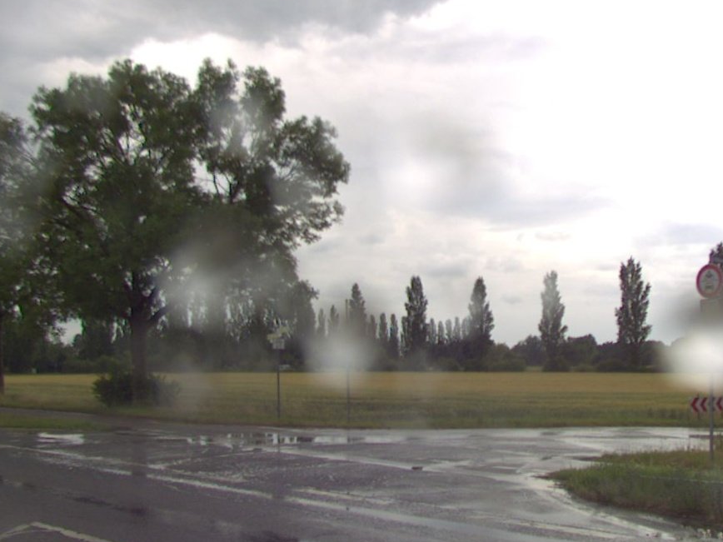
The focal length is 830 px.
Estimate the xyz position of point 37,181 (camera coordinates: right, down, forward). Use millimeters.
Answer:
(-13055, -3457, 35220)

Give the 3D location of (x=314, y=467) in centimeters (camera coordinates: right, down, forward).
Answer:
(-77, 317, 1365)

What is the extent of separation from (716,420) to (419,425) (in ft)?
40.7

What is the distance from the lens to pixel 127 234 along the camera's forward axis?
29163 mm

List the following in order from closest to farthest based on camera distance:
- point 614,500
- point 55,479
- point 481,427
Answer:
point 614,500 < point 55,479 < point 481,427

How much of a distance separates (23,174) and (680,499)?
28.5 meters

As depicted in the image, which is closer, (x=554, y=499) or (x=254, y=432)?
(x=554, y=499)

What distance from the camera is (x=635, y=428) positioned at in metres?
26.1

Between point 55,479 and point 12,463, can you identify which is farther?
point 12,463

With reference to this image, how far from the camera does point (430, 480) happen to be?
459 inches

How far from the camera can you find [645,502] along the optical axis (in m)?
9.23

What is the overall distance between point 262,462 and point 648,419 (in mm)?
18408

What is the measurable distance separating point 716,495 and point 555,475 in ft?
12.0

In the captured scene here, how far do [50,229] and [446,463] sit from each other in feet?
80.2

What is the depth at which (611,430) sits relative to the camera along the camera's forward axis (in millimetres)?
24938

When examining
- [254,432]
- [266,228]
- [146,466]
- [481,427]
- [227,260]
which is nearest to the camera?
[146,466]

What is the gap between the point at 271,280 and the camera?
29254 mm

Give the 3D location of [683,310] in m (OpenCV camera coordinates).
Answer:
(5.80, 0.69, 14.61)

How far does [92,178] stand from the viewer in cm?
2976

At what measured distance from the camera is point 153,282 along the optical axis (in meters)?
26.5

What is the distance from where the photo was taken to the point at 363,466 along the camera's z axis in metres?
13.6

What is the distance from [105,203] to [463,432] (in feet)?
51.5

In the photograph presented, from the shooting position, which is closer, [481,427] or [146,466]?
[146,466]
